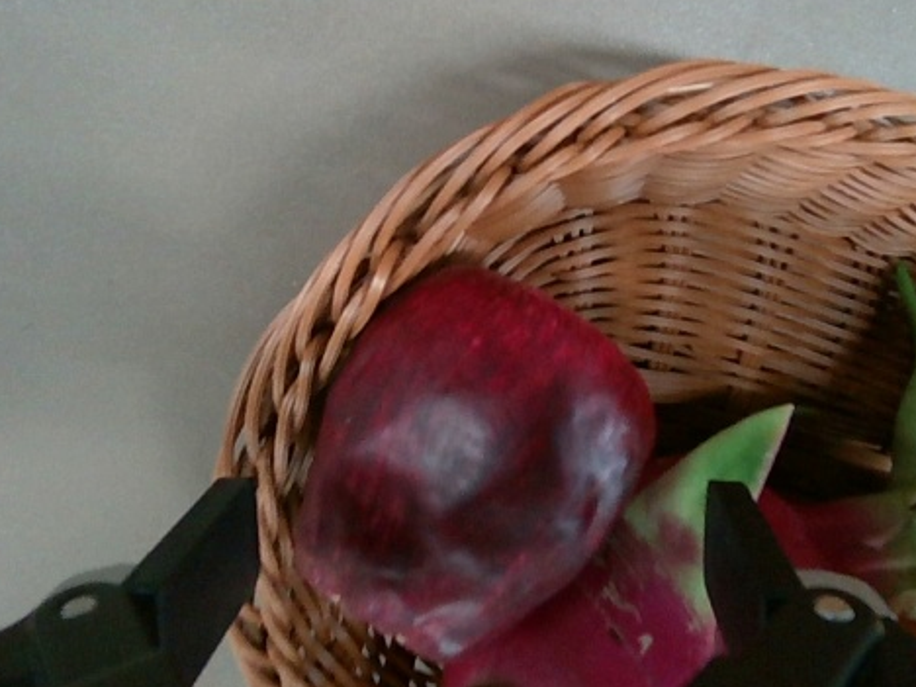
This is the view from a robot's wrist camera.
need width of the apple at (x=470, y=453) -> 65 mm
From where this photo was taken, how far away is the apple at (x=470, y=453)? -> 149 mm
